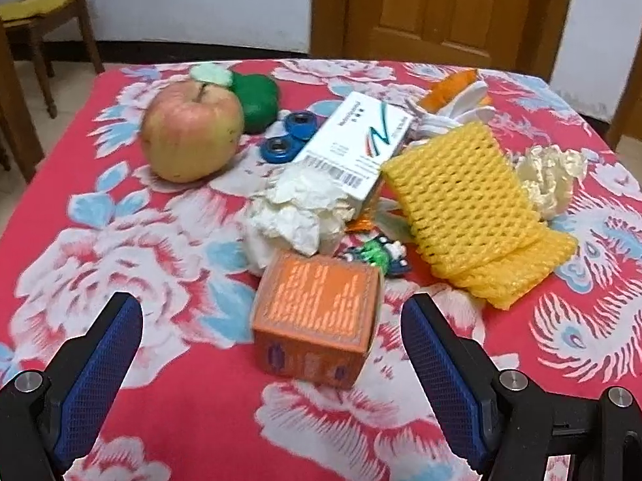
(1) For a two-finger grasp, how wide is the apple at (191, 128)?
Solution: 6.6 cm
(2) Given the apple at (191, 128) and the small orange box at (315, 316), return the one closer to the camera.
Solution: the small orange box
(3) Looking at the picture, what's the actual width of the small orange box at (315, 316)?
Solution: 5.0 cm
(4) What's the camera depth reading for the white carton at (362, 134)?
Solution: 25.7 cm
